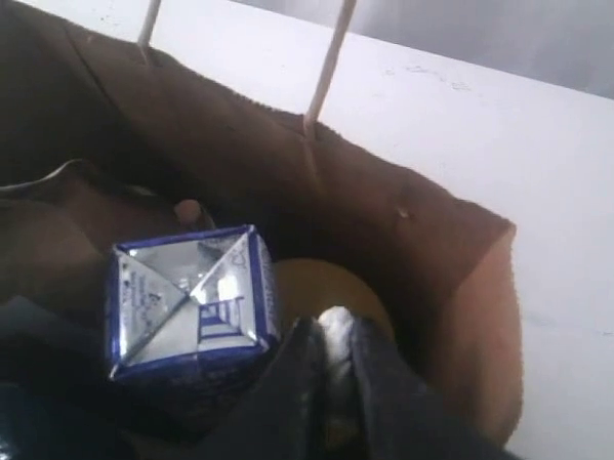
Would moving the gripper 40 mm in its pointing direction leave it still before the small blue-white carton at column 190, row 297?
no

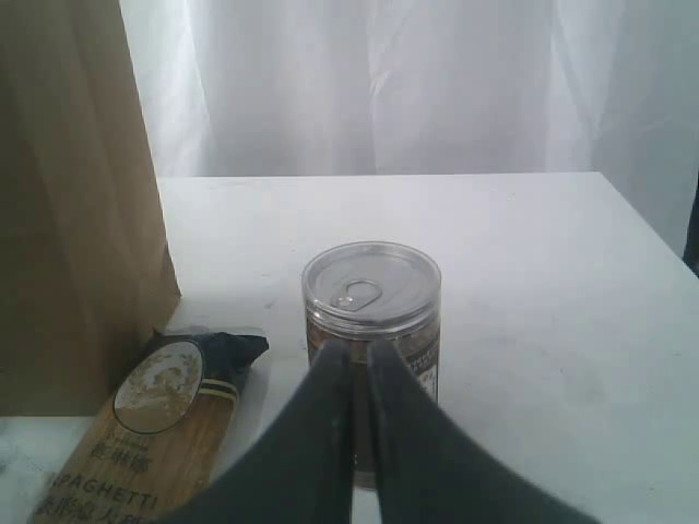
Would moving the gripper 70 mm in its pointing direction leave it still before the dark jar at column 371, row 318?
yes

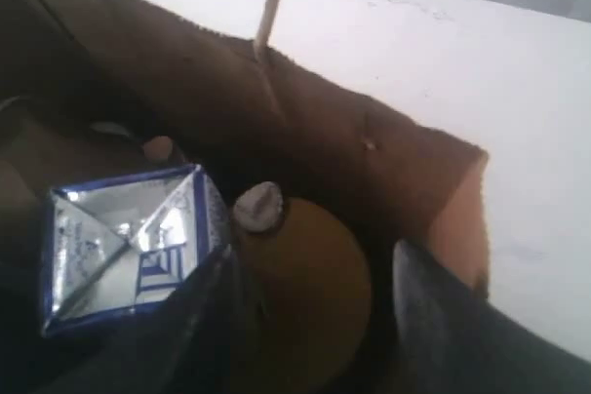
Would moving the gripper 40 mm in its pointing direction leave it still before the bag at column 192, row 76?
yes

